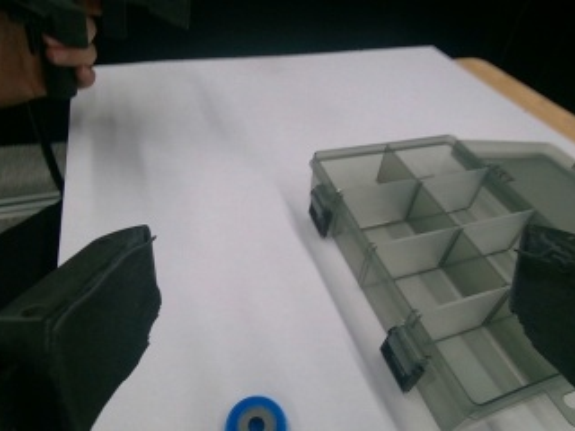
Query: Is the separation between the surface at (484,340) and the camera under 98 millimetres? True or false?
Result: false
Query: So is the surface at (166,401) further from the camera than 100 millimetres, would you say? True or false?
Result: true
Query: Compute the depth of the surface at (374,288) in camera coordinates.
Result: Somewhere near 235 millimetres.
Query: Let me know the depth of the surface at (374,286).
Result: Looks like 235 millimetres.
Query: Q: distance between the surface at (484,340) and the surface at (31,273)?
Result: They're about 370 millimetres apart.
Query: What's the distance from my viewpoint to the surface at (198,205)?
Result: It's 306 millimetres away.
